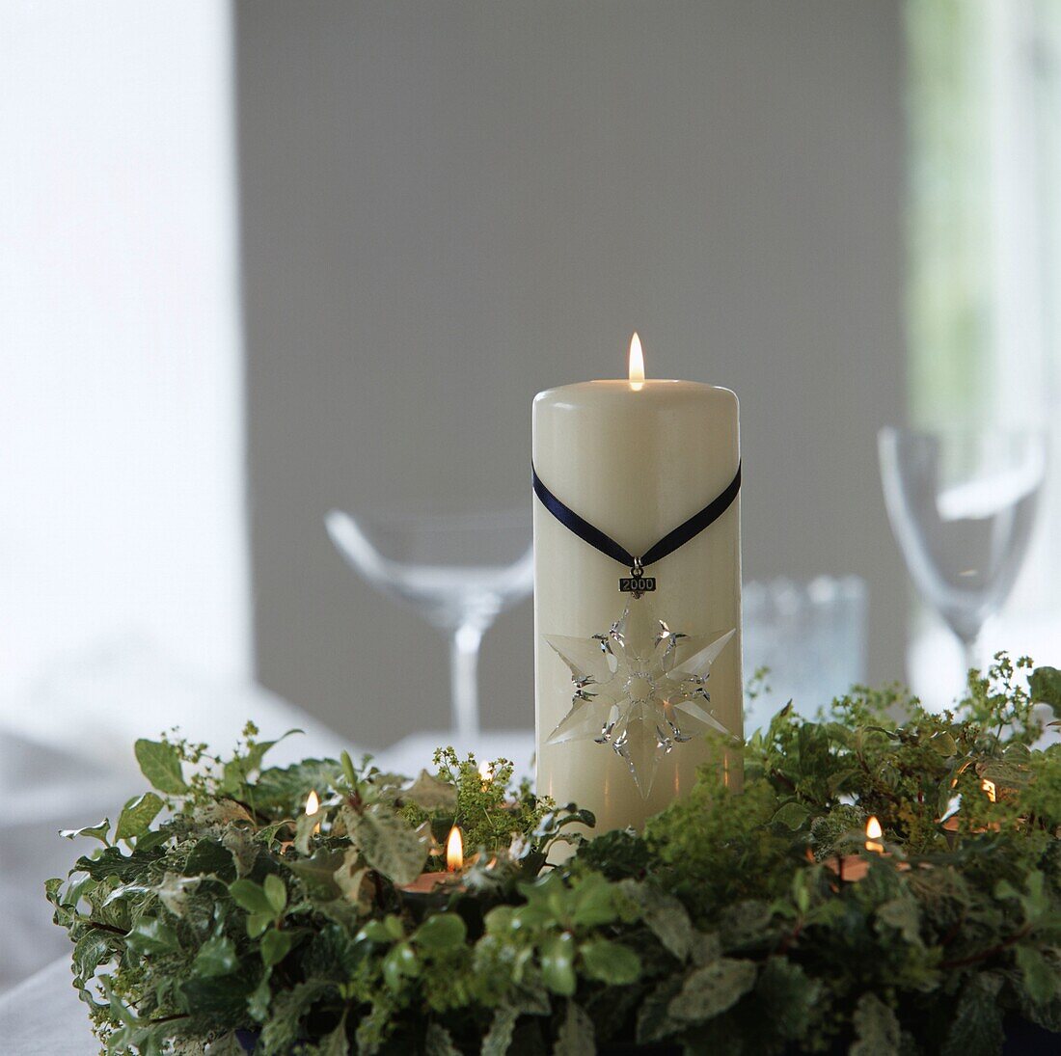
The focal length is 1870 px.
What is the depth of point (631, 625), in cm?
65.6
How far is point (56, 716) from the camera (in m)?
1.460
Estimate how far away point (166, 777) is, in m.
0.668
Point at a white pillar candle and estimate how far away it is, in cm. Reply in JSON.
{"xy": [580, 594], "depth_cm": 66.3}
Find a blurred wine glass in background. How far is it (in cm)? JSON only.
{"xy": [963, 516], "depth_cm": 100.5}
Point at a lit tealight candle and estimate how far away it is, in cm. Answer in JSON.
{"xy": [442, 878], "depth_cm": 58.0}
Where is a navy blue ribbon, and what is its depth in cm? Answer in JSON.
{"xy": [619, 550], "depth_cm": 65.5}
